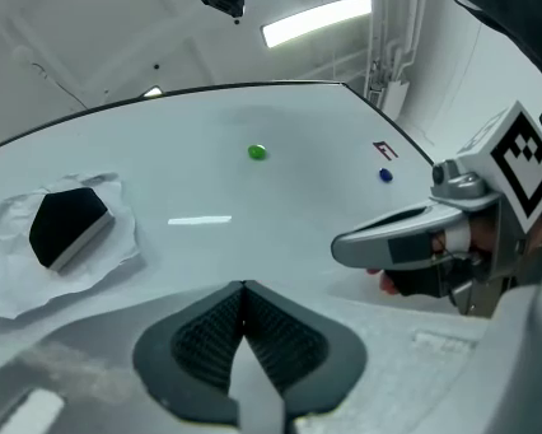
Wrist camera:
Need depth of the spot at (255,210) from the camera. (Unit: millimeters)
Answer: Maybe 267 mm.
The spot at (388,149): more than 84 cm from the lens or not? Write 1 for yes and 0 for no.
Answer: 0
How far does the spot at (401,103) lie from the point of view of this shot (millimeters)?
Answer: 2683 mm.
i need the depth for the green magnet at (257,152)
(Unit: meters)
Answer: Looks like 0.310 m.
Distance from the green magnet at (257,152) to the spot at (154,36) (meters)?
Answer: Estimated: 2.263 m.
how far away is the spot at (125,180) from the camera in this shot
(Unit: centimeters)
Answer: Somewhere near 24.1 cm.
